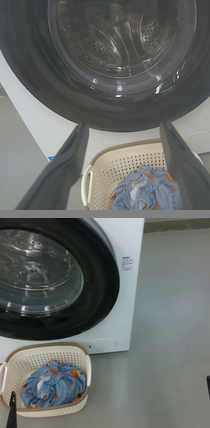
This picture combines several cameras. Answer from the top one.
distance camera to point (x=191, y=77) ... 14.9 inches
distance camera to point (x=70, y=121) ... 19.2 inches
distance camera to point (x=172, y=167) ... 3.3 inches
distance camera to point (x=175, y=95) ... 15.8 inches
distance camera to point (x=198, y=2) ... 12.2 inches
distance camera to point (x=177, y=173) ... 3.2 inches
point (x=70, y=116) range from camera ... 17.4 inches
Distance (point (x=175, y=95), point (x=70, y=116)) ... 9.8 inches
